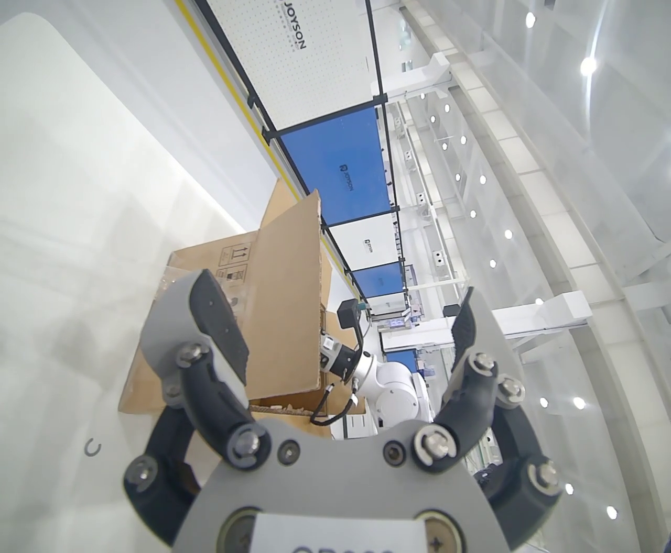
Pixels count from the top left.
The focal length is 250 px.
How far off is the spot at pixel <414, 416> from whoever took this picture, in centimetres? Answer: 42.2
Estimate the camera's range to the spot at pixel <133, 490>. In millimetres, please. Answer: 60
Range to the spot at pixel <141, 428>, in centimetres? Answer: 30.0
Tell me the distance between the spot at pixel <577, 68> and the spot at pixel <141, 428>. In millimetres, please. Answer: 6126
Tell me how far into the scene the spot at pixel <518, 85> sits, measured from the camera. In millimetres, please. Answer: 4660
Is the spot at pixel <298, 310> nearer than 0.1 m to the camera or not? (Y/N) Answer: N
